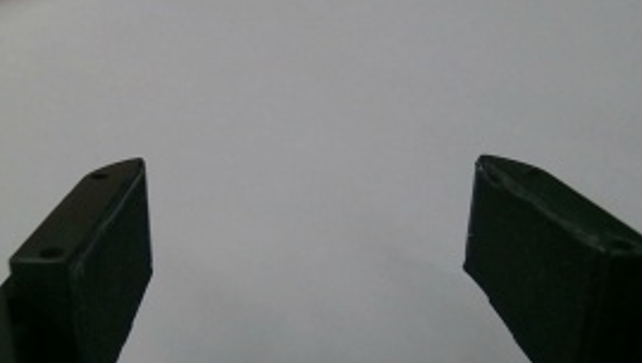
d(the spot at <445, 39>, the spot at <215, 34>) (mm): 124
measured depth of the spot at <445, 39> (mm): 275
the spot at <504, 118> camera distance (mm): 229
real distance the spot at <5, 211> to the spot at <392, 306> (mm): 149
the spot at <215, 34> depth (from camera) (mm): 284
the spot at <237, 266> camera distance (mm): 175
